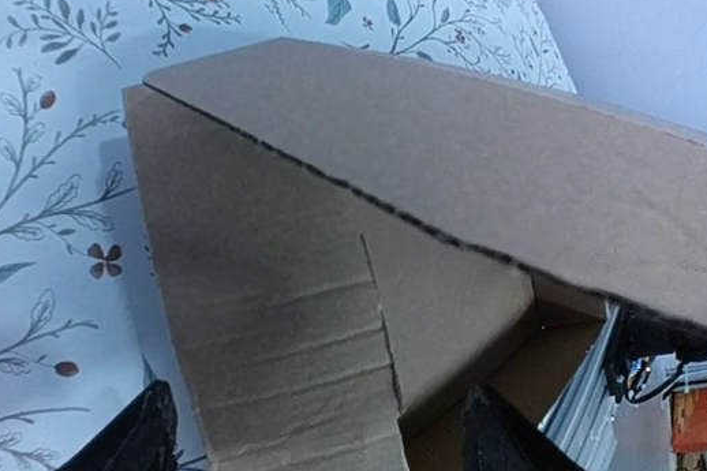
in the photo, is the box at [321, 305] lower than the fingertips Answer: no
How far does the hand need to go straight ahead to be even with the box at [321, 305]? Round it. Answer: around 4 cm
